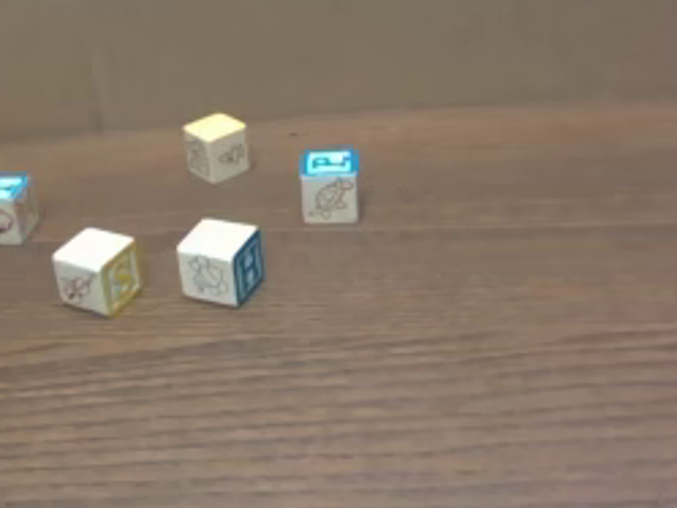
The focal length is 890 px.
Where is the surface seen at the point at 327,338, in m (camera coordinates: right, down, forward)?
(-0.007, 0.038, 0.406)

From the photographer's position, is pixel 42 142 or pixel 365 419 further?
pixel 42 142

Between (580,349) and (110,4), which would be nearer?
(580,349)

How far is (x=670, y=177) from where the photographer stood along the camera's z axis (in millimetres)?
523

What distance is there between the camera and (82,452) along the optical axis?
1.134 ft

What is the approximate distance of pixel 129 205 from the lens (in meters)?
0.52

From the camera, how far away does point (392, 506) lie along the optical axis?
322mm

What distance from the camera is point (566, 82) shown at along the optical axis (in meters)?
0.62

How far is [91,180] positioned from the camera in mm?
556

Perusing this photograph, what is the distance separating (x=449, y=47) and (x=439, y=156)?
0.290ft

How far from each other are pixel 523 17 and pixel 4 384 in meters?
0.40

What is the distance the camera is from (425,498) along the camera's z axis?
12.83 inches

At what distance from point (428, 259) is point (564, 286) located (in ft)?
0.21

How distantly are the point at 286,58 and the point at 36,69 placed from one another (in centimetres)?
17.8

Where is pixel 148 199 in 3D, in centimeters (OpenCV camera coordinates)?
(-11.7, -3.3, 52.9)

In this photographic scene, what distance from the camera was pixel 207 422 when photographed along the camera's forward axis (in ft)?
1.18

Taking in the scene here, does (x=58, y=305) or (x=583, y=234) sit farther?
(x=583, y=234)

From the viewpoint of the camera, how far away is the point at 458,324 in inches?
16.23

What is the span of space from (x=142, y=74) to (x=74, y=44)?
5.2 cm

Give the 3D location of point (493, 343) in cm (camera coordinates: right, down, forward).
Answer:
(6.4, 3.9, 40.0)

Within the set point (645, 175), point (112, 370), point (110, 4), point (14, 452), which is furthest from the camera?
point (110, 4)

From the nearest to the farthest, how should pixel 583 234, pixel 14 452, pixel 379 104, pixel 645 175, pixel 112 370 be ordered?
pixel 14 452 < pixel 112 370 < pixel 583 234 < pixel 645 175 < pixel 379 104

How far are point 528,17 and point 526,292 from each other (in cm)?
23.7
